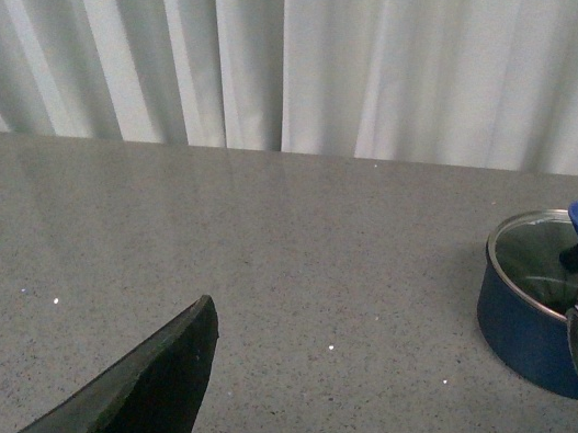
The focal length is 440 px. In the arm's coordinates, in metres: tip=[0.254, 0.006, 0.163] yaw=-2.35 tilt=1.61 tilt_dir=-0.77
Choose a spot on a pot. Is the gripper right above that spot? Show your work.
Pot: pixel (535, 331)
Spot straight below the gripper: below the image
Offset right in the image ≈ 0.141 m
Offset up in the image ≈ 0.180 m
Image right, in the arm's axes = (cos(yaw), sin(yaw)) = (cos(-2.35), sin(-2.35)) = (-0.703, -0.711)
Image up, in the arm's axes = (-sin(yaw), cos(yaw)) = (0.711, -0.703)
Move = offset right · image right + offset up · image up = 0.141 · (-0.703, -0.711) + 0.180 · (0.711, -0.703) = (0.029, -0.227) m
Target = tip + move = (0.254, 0.006) + (0.029, -0.227) = (0.283, -0.221) m
Distance to move = √(0.029² + (-0.227)²) = 0.229 m
Lined up (within 0.02 m)? 0.229 ≥ 0.02, so no
